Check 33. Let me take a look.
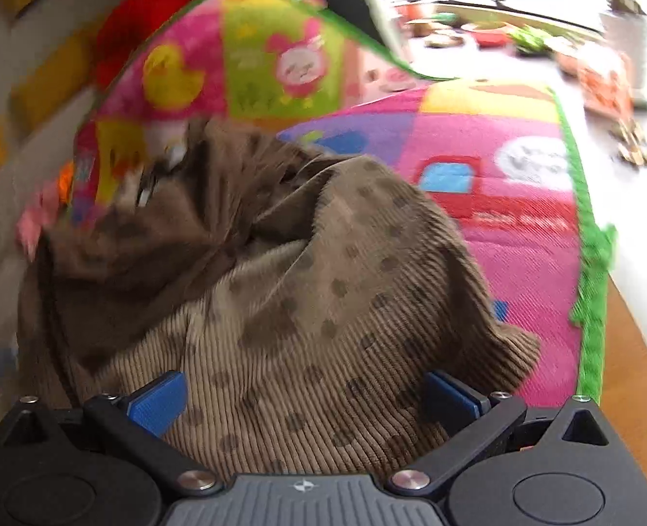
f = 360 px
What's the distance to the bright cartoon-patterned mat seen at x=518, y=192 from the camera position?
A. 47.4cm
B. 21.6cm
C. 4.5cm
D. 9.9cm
B
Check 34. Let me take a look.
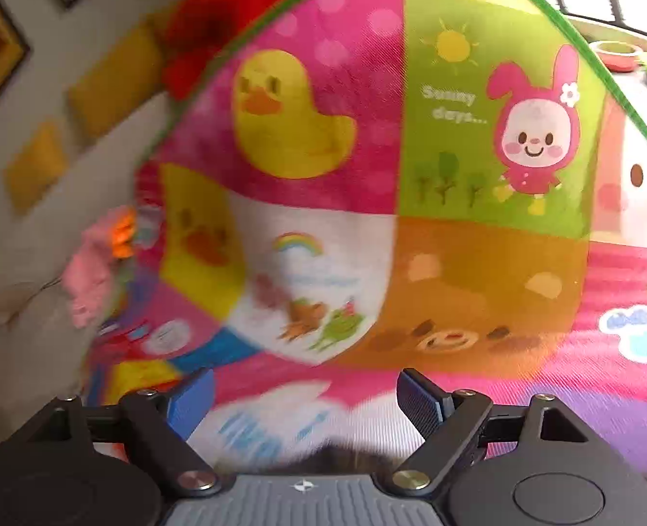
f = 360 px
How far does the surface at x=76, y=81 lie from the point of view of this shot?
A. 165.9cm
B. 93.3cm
B
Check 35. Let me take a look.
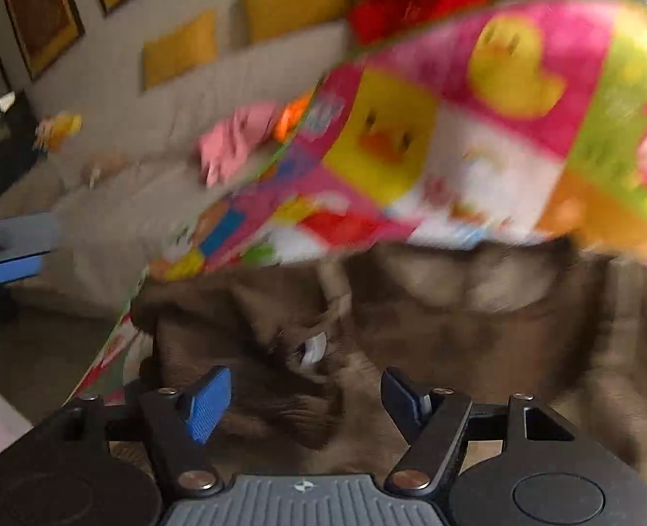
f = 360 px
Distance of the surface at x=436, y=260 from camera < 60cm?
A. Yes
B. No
A
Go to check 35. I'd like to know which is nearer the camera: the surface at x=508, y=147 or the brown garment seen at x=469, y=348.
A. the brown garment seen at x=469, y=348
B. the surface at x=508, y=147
A
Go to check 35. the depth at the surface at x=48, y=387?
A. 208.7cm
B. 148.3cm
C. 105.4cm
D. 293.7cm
C
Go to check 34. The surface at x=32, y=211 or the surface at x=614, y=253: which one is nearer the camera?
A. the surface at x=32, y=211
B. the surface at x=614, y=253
B
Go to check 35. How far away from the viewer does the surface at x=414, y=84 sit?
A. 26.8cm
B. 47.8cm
B
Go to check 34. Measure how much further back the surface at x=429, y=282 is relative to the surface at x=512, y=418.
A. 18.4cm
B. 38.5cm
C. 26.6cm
C
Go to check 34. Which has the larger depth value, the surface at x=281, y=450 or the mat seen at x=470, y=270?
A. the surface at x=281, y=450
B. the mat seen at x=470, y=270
B
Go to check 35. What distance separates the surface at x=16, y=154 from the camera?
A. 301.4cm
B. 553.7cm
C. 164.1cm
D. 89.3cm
C
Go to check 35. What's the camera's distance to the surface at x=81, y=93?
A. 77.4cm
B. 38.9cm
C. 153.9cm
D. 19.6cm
C
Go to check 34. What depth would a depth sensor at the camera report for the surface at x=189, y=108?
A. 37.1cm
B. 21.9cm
A
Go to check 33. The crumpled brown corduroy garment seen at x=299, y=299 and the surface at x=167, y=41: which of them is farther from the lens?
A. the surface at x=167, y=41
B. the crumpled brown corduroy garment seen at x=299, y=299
A
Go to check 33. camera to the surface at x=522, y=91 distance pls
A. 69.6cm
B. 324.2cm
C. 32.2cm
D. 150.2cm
C
